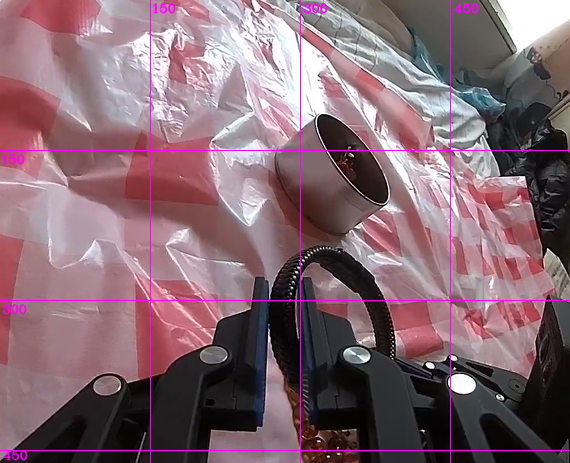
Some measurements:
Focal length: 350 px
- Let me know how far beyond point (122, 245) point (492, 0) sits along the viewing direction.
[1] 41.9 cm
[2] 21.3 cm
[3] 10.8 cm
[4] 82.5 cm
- 4
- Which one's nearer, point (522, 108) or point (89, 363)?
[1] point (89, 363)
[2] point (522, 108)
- 1
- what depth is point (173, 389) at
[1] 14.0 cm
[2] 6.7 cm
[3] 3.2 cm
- 2
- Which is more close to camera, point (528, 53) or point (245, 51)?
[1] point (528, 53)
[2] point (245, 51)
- 2
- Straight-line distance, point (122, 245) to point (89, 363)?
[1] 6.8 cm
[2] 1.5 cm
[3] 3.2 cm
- 1
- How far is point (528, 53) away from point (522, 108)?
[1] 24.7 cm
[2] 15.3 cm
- 1
